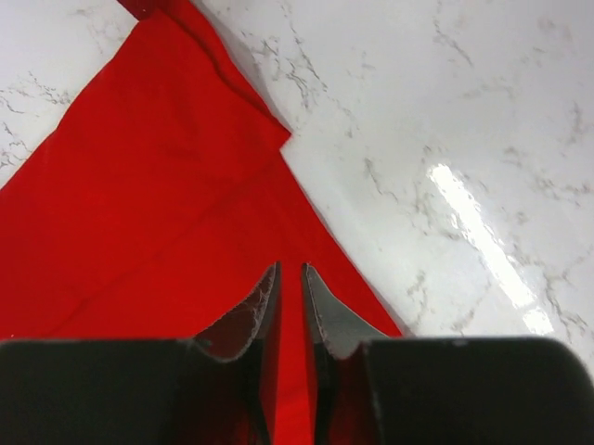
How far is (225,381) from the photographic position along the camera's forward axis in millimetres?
47

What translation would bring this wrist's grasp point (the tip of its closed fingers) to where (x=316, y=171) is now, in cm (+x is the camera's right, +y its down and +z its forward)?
(1.4, -5.0, 6.0)

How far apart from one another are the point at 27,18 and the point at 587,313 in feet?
1.245

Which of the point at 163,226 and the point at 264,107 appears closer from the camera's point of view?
the point at 264,107

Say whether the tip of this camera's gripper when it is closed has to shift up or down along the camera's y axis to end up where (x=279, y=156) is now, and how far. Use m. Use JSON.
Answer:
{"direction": "up", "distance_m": 0.060}

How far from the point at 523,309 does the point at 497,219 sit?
53 mm

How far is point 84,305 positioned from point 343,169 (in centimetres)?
22.1

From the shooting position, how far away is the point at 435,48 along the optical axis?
0.587 feet

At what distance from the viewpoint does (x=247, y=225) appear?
0.226 m

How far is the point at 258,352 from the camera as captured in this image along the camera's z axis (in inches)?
2.75

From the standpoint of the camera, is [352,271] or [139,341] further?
[352,271]

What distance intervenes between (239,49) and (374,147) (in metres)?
0.094

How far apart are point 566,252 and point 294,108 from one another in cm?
16.2

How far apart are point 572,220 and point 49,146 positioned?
32.2 cm

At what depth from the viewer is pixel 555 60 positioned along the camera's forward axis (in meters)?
0.167

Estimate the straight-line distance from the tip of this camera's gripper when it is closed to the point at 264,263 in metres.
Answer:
0.082

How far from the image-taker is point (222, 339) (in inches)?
3.01

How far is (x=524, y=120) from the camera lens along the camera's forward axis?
176 mm

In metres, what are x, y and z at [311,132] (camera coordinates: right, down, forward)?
(0.009, -0.051, 0.205)

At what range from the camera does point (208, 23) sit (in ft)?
0.663

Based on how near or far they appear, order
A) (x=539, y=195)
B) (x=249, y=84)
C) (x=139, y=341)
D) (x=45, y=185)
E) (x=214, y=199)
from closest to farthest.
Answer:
(x=139, y=341) → (x=539, y=195) → (x=249, y=84) → (x=214, y=199) → (x=45, y=185)

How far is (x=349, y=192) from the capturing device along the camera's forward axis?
0.206 meters

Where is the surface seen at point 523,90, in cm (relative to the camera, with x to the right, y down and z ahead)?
(11.0, -6.4, 17.3)

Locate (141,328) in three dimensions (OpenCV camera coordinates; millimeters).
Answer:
(-114, 78, 267)

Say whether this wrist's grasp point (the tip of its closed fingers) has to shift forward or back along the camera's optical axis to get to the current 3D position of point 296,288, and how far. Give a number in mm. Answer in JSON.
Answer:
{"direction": "forward", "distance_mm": 78}

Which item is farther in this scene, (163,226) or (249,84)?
(163,226)

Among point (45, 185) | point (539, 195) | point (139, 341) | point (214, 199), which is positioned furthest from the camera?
point (45, 185)
